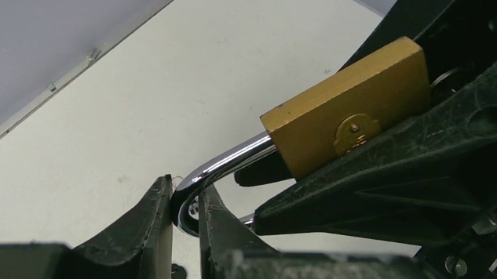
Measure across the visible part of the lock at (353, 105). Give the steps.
Physical size ≈ 5.2 cm
Edge pixels: (277, 148), (426, 65)
Apparent size = √((426 − 277)² + (148 − 65)²) = 171 px
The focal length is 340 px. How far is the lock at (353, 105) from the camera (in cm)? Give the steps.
Depth = focal length × physical size ÷ apparent size = 340 × 5.2 ÷ 171 = 10.3 cm
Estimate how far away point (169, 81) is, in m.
0.71
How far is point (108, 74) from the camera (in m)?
0.74
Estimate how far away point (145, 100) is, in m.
0.70
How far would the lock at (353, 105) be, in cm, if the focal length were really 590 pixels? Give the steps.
Depth = focal length × physical size ÷ apparent size = 590 × 5.2 ÷ 171 = 17.9 cm
